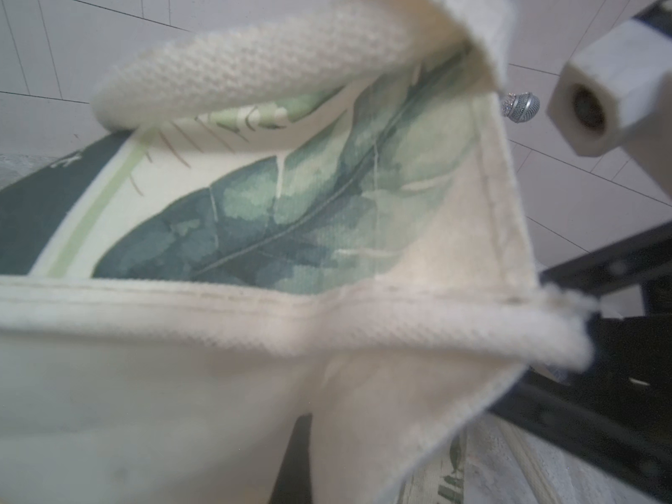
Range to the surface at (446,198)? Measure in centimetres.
6.3 cm

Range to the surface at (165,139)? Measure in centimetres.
8.3 cm

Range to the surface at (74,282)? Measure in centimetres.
6.9 cm

